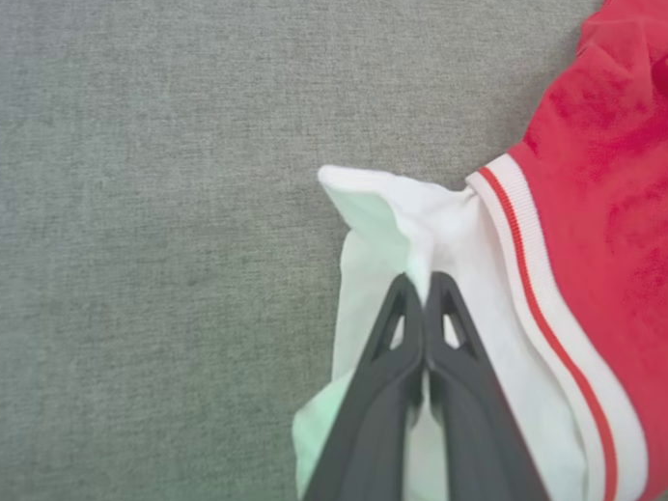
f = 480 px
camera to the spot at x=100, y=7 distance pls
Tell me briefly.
19.9 centimetres.

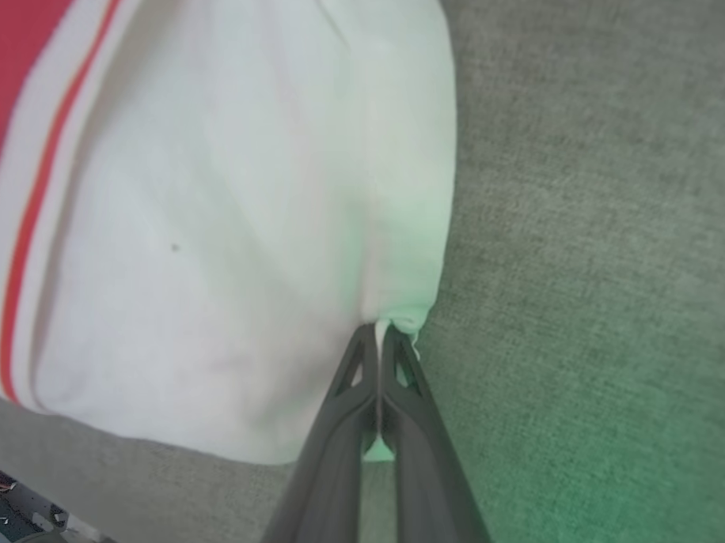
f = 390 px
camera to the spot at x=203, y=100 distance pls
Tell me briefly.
8.3 centimetres.

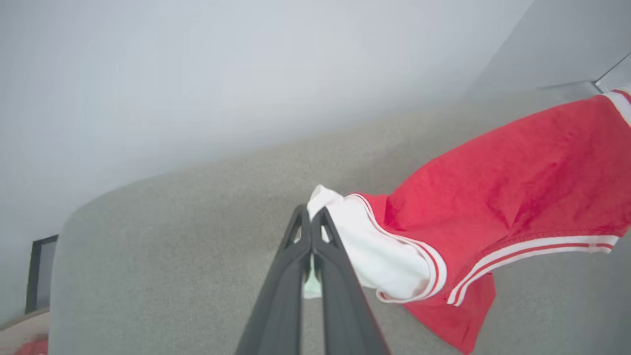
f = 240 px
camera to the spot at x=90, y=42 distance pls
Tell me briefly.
28.8 centimetres.

